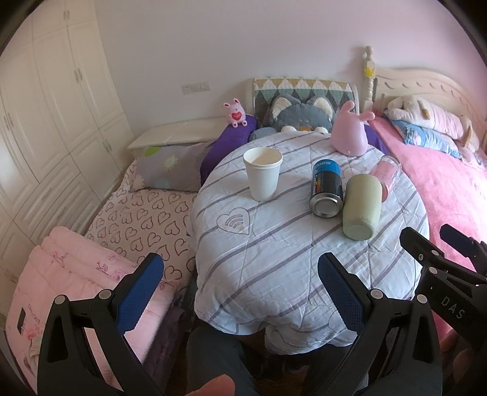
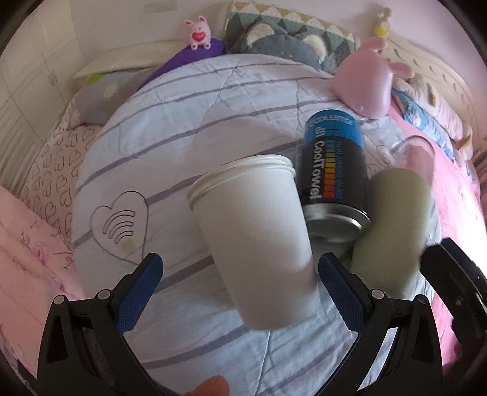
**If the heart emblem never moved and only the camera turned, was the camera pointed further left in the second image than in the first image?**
no

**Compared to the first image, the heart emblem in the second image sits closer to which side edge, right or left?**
left

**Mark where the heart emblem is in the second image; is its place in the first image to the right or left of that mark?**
right

